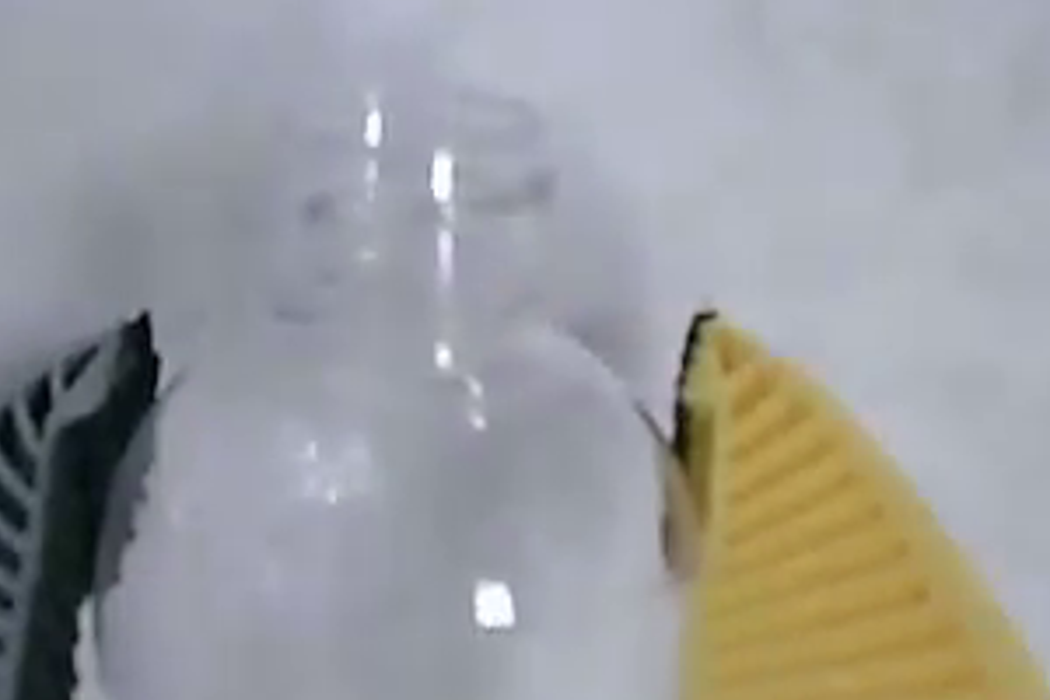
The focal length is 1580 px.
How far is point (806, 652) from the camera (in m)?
0.091
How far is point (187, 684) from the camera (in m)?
0.107
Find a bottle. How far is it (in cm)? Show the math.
Location: (404, 481)
Edge pixels: (153, 481), (654, 600)
Size in pixels = sqrt((654 - 153)^2 + (600 - 481)^2) = 515 px
Real size ≈ 3.5 cm
Distance from the camera = focal length * real size / size in pixels = 1580 * 3.5 / 515 = 10.7 cm
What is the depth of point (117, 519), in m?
0.111
